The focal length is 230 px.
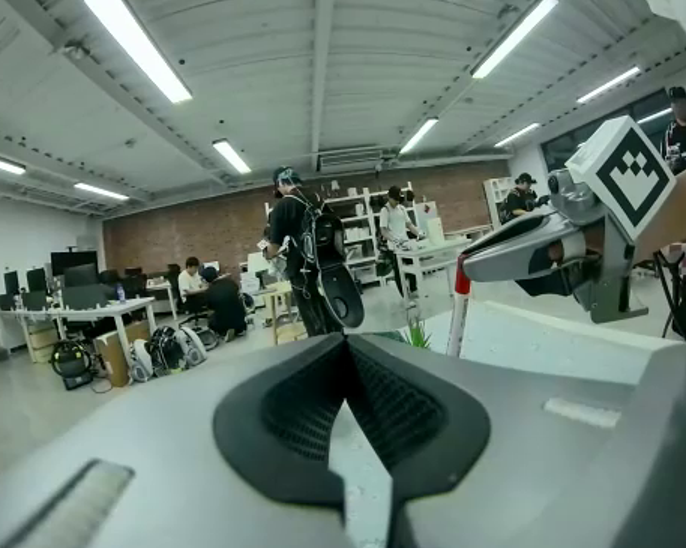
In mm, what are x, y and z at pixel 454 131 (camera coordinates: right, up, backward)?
(2292, 2799, -3719)

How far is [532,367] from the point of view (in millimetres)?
358

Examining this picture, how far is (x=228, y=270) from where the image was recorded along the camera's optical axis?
4198 mm

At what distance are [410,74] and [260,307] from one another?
172.54 inches

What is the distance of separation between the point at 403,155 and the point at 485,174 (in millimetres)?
2156

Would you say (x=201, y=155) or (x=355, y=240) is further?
(x=355, y=240)

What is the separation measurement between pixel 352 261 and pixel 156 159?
3.791m

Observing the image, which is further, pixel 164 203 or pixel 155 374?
pixel 164 203

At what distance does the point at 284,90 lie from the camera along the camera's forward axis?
6.371 feet

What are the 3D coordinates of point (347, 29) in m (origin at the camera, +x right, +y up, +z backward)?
(0.042, 2.035, -1.228)

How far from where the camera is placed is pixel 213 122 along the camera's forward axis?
220.4 cm

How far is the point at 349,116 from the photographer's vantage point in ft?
9.007

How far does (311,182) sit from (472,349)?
4361 millimetres

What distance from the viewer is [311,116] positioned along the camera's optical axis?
2.579 metres

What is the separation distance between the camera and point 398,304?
328.4 cm

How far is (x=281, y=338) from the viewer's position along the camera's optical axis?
2137 millimetres

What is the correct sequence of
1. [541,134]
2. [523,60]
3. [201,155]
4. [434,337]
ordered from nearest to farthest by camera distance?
[434,337] < [523,60] < [201,155] < [541,134]

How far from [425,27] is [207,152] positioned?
11.243ft

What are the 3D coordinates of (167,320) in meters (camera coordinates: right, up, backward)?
(-3.361, -1.034, -3.818)

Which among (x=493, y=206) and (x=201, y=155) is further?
(x=493, y=206)

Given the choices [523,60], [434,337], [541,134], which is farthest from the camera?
[541,134]

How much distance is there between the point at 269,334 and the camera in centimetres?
288.3

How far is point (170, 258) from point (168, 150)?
2.242 meters
